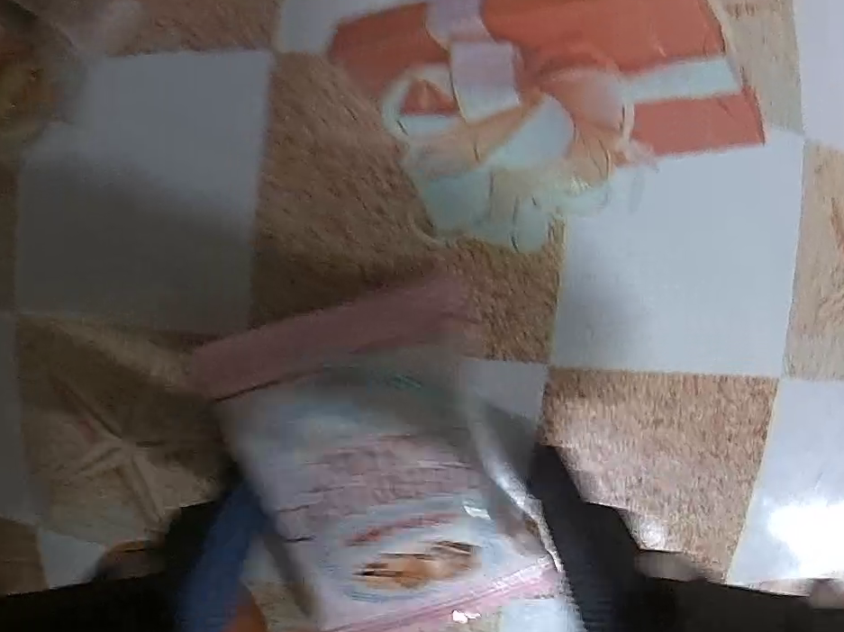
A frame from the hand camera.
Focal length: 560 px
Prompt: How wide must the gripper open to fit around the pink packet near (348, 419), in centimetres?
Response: 4.6 centimetres.

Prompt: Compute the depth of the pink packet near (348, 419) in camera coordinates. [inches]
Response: 4.3 inches.

